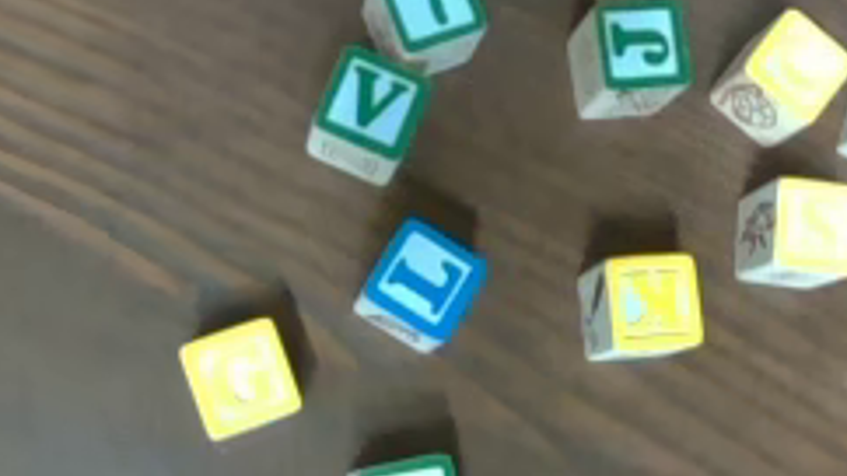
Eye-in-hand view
The depth of the yellow cube at column 232, row 362 is 0.348 meters.
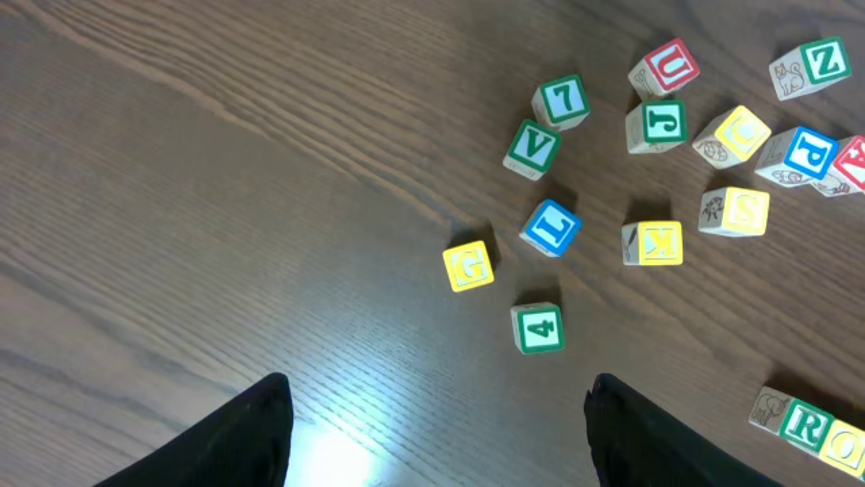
The depth of the yellow block at column 744, row 133 is 0.305 meters.
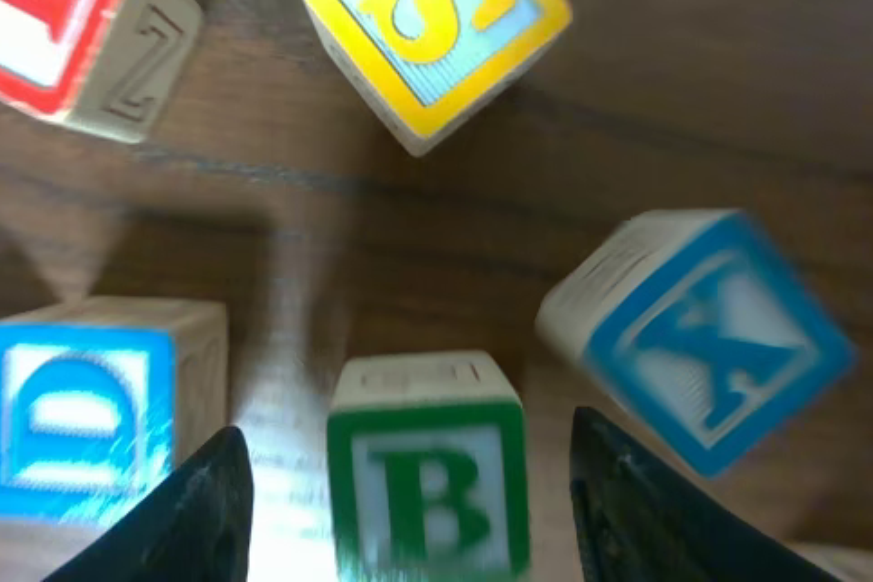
The depth of the yellow cube at column 438, row 4 is 0.083 meters.
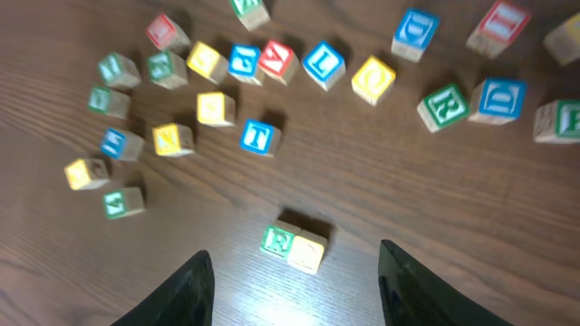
The depth of the yellow block at column 204, row 57 is 0.318 meters.
